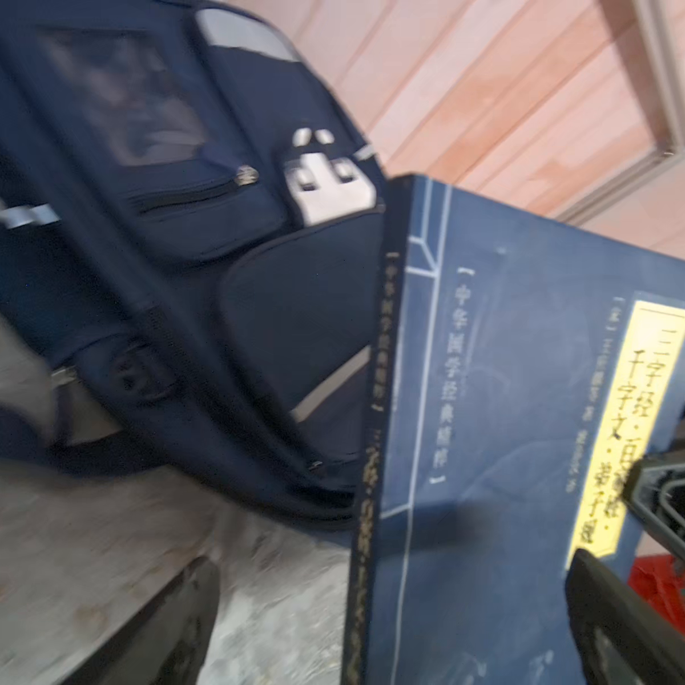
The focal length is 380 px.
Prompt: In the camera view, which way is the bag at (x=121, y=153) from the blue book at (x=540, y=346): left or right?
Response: Left

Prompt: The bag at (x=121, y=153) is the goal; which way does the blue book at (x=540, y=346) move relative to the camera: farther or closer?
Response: Farther

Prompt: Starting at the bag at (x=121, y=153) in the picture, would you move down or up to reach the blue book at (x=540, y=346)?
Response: Down

